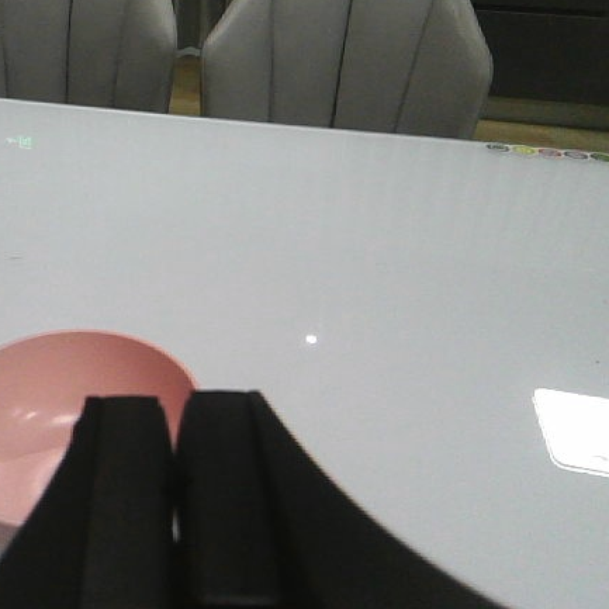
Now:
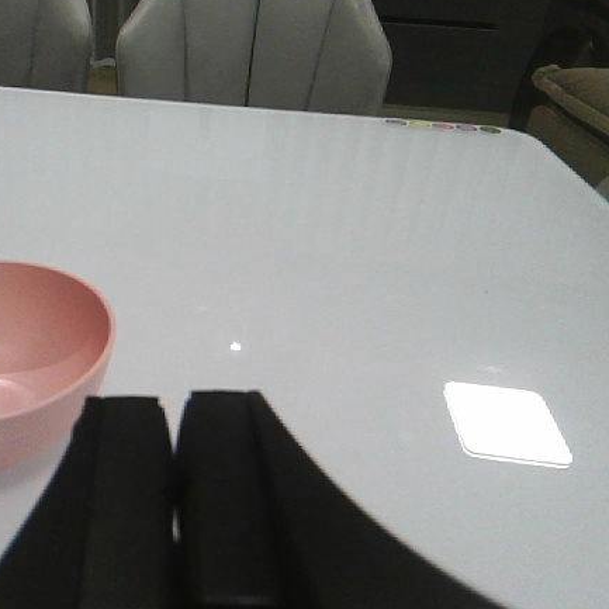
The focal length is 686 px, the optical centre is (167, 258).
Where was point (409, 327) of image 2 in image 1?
[508, 405]
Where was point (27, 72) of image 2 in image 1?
[112, 82]
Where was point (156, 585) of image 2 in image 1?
on the gripper
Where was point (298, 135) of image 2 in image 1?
[389, 164]
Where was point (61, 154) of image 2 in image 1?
[145, 185]
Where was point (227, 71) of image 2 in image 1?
[314, 80]
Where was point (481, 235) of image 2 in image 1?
[589, 293]
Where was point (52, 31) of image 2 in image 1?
[138, 42]
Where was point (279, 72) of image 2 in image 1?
[369, 82]
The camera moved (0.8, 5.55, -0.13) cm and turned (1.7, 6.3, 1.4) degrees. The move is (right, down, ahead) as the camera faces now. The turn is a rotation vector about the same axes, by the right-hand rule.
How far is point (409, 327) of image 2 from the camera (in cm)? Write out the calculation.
Same point in image 1: (508, 405)
Lens distortion: small
With the camera's turn undone = (508, 405) rotated by (-1.7, -6.3, -1.4) degrees = (424, 412)
Shift in y = 412 − 327 = 85 px
Pixels from centre = 412 − 258 = 154 px
Depth = (focal length × move down − pixels from centre × move ahead) ÷ shift = (686 × 5.55 − 154 × (-0.13)) ÷ 85 = (3807.3 − (-20.02)) ÷ 85 = 3827.32 ÷ 85 = 45.0 cm
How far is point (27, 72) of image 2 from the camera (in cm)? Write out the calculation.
Same point in image 1: (112, 82)
Lens distortion: small
With the camera's turn undone = (112, 82) rotated by (-1.7, -6.3, -1.4) degrees = (32, 103)
Shift in y = 103 − 72 = 31 px
Pixels from centre = 103 − 258 = -155 px
Depth = (focal length × move down − pixels from centre × move ahead) ÷ shift = (686 × 5.55 − (-155) × (-0.13)) ÷ 31 = (3807.3 − 20.15) ÷ 31 = 3787.15 ÷ 31 = 122.2 cm
